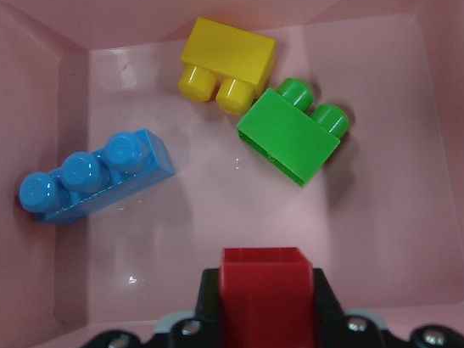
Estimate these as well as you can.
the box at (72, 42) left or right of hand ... left
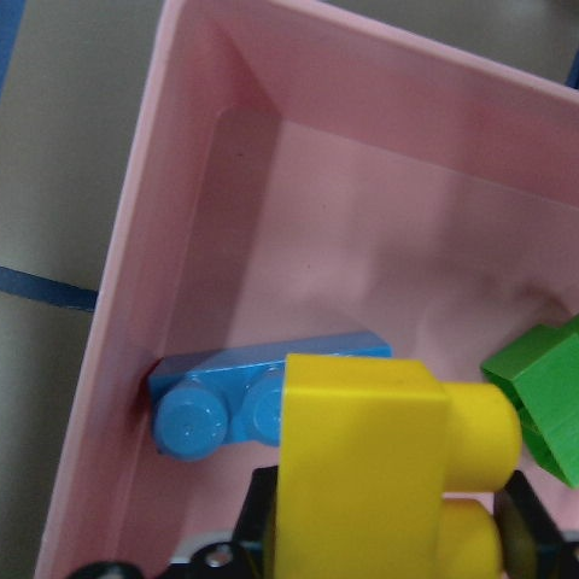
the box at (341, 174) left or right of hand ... left
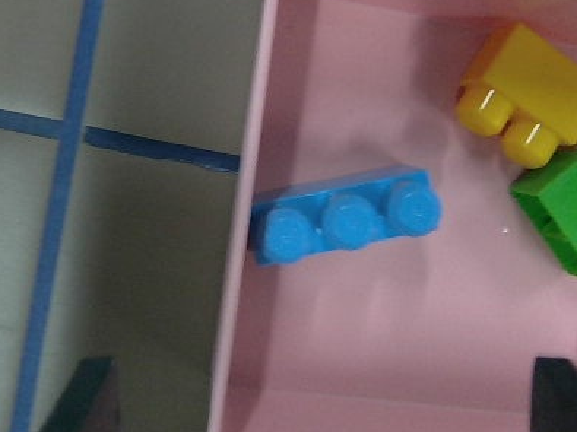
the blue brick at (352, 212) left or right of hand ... right
